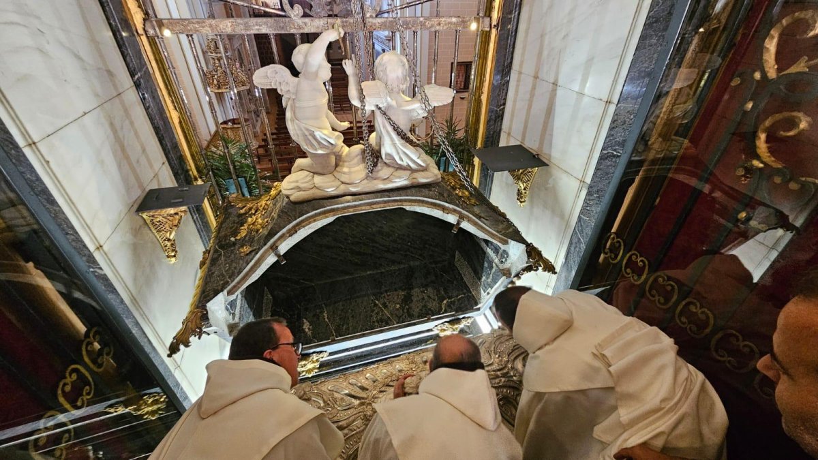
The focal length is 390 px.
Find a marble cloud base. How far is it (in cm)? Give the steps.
Position in the image: (353, 178)
Edges: (281, 184), (438, 171)
Size in pixels = sqrt((438 - 281)**2 + (184 - 171)**2) = 158 px
Physical size ~ 79.2 cm
Distance = focal length * physical size / size in pixels = 390 * 79.2 / 158 = 195.5 cm
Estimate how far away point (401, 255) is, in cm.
235.1
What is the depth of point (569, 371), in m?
1.244
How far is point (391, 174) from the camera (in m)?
2.007
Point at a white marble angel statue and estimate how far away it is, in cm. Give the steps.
Position in the image: (308, 104)
Edges: (298, 45), (320, 173)
Size in pixels = sqrt((320 - 298)**2 + (173 - 45)**2) = 130 px
Physical size ~ 59.5 cm
Distance = focal length * physical size / size in pixels = 390 * 59.5 / 130 = 178.5 cm
